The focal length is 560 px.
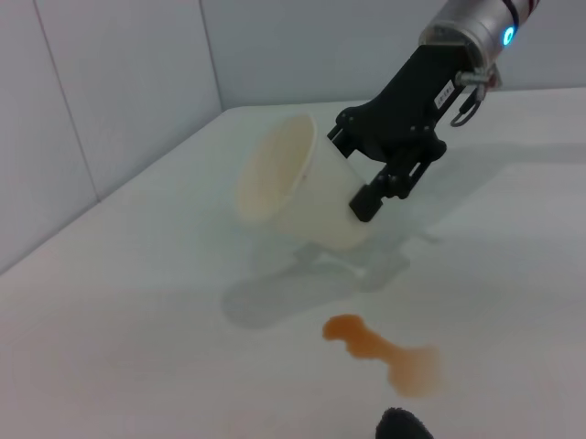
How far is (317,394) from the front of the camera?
32.6 centimetres

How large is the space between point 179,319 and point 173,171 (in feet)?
1.055

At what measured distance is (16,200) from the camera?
52.7 centimetres

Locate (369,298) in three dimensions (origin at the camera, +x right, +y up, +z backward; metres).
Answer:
(0.060, -0.056, -0.406)

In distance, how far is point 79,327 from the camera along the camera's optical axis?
1.361 feet

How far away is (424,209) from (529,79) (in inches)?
15.97

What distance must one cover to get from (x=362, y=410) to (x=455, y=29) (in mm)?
265

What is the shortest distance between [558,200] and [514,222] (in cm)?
6.0

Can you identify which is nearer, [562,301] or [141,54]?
[562,301]

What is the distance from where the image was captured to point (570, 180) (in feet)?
1.784

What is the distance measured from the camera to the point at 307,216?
1.205ft

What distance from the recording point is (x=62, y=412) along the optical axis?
338mm

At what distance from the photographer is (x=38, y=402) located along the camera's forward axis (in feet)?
1.137

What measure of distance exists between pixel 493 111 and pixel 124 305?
570 millimetres

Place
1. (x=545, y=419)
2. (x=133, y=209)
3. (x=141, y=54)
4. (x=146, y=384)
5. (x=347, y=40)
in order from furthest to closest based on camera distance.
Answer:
1. (x=347, y=40)
2. (x=141, y=54)
3. (x=133, y=209)
4. (x=146, y=384)
5. (x=545, y=419)

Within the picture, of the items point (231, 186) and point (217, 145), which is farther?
point (217, 145)

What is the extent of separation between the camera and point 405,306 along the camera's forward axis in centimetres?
39.2

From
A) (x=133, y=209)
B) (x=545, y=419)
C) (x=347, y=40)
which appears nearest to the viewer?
(x=545, y=419)

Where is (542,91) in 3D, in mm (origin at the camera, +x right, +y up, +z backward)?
(371, 190, -819)

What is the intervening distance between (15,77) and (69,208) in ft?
0.464

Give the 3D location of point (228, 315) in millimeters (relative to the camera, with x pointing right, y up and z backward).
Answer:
(-43, -69, -406)

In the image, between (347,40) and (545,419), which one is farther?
(347,40)

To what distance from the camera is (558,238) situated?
452 millimetres
